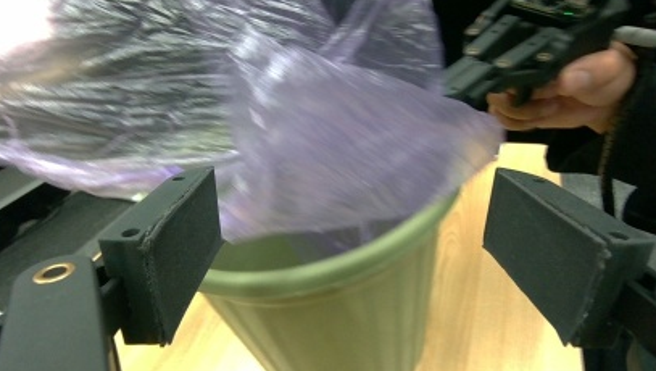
depth of the surface at (x=12, y=176)	1661 mm
camera-to-surface at (x=595, y=312) distance	63 mm
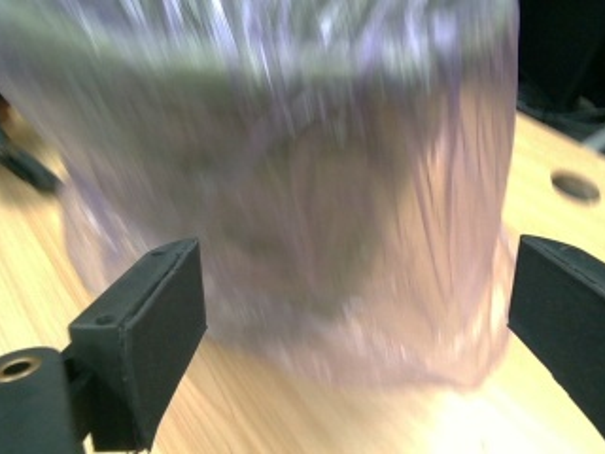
depth of the surface at (x=290, y=417)	236 mm
camera-to-surface at (x=14, y=205) distance	337 mm
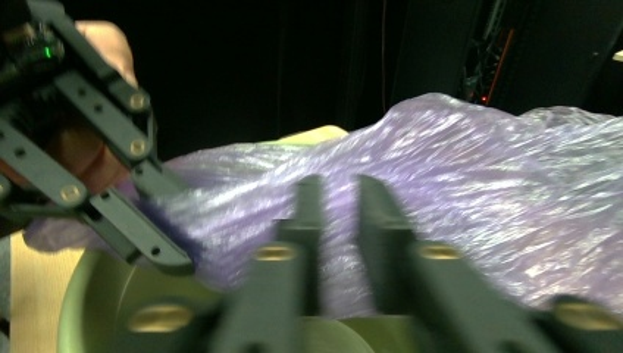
depth of the surface at (x=85, y=211)	114 mm
camera-to-surface at (x=435, y=293) distance	60 mm
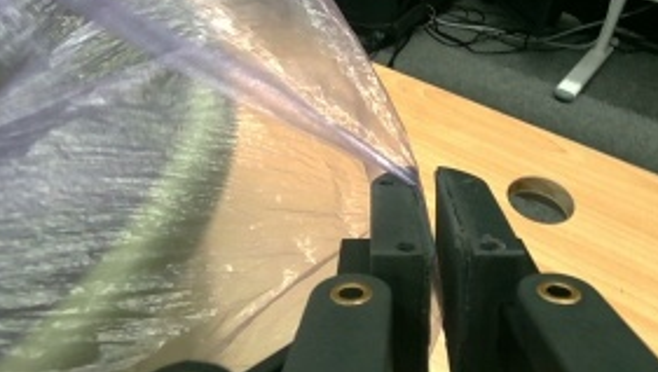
depth of the surface at (x=595, y=312)	61 mm
camera-to-surface at (x=530, y=162) distance	395 mm
